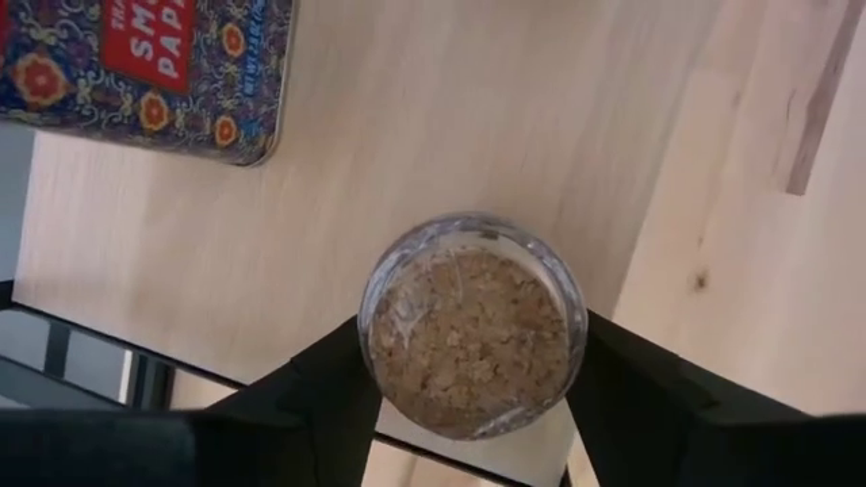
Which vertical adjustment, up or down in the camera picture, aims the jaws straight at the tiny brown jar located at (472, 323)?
Up
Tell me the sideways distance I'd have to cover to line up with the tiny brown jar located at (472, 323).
Left by 4 millimeters
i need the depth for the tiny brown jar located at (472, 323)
74 millimeters
